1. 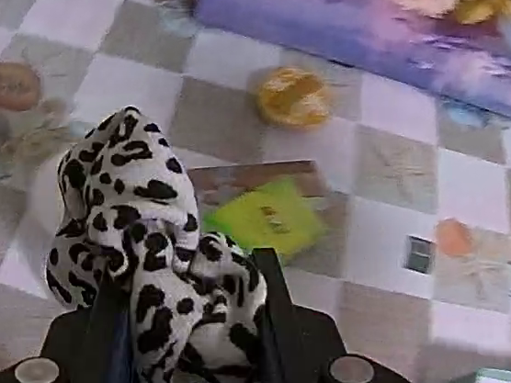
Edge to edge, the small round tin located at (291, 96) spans 6 cm.
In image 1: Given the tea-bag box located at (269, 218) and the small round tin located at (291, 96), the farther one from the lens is the small round tin.
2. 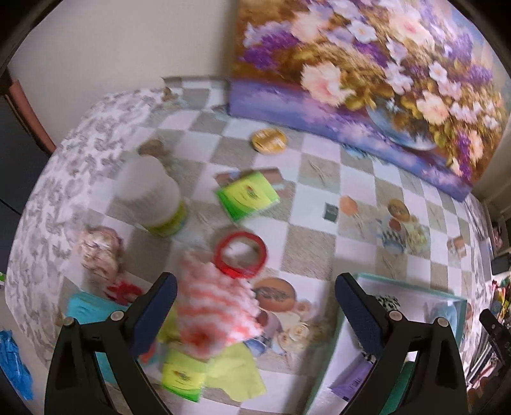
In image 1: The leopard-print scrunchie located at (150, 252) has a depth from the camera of 11 cm.
